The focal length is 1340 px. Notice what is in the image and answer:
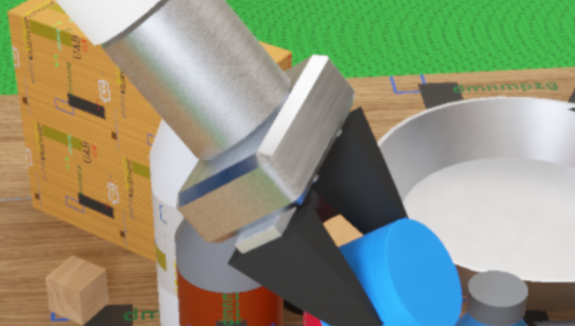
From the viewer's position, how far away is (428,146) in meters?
1.08

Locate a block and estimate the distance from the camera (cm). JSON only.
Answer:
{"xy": [77, 289], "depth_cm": 91.4}

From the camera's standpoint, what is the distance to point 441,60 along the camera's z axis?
2708mm

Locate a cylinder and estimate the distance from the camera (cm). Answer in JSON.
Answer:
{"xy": [402, 288], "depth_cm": 58.3}

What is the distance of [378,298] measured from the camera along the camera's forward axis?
0.58m

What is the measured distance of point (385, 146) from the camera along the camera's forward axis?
104.7cm

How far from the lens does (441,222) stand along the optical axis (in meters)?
1.03

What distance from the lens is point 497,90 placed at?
1198 mm
